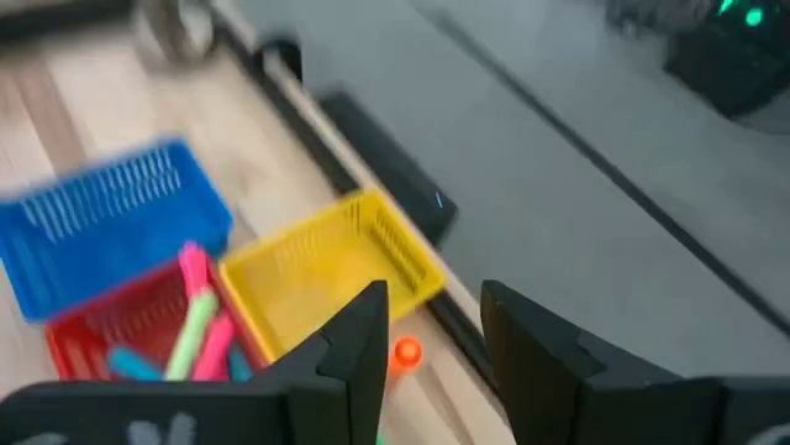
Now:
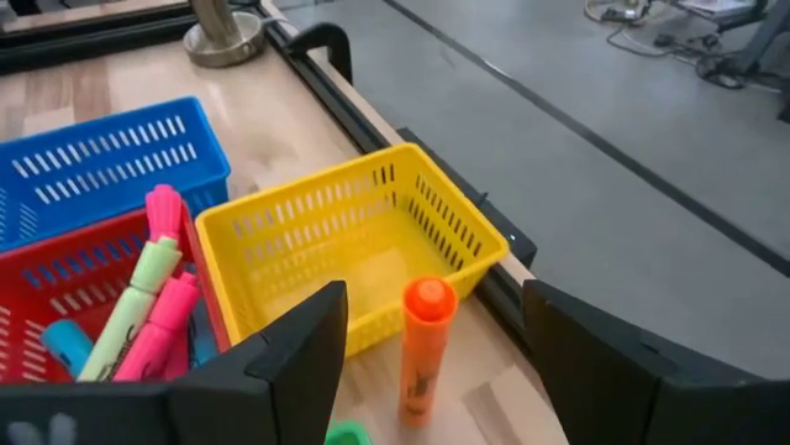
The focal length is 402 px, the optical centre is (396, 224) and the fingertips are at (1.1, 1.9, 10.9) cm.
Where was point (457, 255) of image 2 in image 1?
[411, 279]
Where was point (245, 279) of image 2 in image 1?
[262, 315]
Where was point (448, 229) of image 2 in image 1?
[402, 257]
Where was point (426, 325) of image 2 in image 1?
[406, 369]
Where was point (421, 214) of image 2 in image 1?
[380, 240]
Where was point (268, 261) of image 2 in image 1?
[274, 297]
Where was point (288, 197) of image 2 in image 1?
[283, 245]
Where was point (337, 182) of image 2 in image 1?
[318, 226]
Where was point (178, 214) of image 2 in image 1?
[205, 267]
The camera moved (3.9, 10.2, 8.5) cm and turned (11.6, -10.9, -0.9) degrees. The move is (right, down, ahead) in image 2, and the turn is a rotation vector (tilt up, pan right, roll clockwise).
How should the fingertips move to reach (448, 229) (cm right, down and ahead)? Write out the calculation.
In image 1: (402, 257)
Lens distortion: small
Without the rotation = (402, 257) rotated by (-11.6, 10.9, 0.9) degrees = (480, 344)
Disparity in y = 344 − 229 = 115 px
Pixels from centre = 344 − 224 = 120 px
Depth = (focal length × move down − pixels from centre × move ahead) / disparity = (402 × 10.2 − 120 × 8.5) / 115 = (4100.4 − 1020) / 115 = 3080.4 / 115 = 26.8 cm
Right of the camera = (x − centre x) × depth / focal length = (448 − 396) × 26.8 / 402 = 3.5 cm
Down from the camera = (y − centre y) × depth / focal length = (229 − 224) × 26.8 / 402 = 0.3 cm
From the fingertips = (right, down, depth) − fingertips = (3.5, 0.3, 26.8) − (1.1, 1.9, 10.9) = (2.4, -1.6, 15.9) cm
Is that point where the fingertips would close? no
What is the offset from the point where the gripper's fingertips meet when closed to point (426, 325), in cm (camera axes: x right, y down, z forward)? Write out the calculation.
In image 1: (406, 369)
Lens distortion: small
Without the rotation = (406, 369) rotated by (-11.6, 10.9, 0.9) degrees = (486, 476)
Disparity in y = 476 − 325 = 151 px
Pixels from centre = 476 − 224 = 252 px
Depth = (focal length × move down − pixels from centre × move ahead) / disparity = (402 × 10.2 − 252 × 8.5) / 151 = (4100.4 − 2142) / 151 = 1958.4 / 151 = 13.0 cm
Right of the camera = (x − centre x) × depth / focal length = (426 − 396) × 13.0 / 402 = 1.0 cm
Down from the camera = (y − centre y) × depth / focal length = (325 − 224) × 13.0 / 402 = 3.3 cm
From the fingertips = (right, down, depth) − fingertips = (1.0, 3.3, 13.0) − (1.1, 1.9, 10.9) = (-0.1, 1.4, 2.1) cm
Is that point where the fingertips would close? no
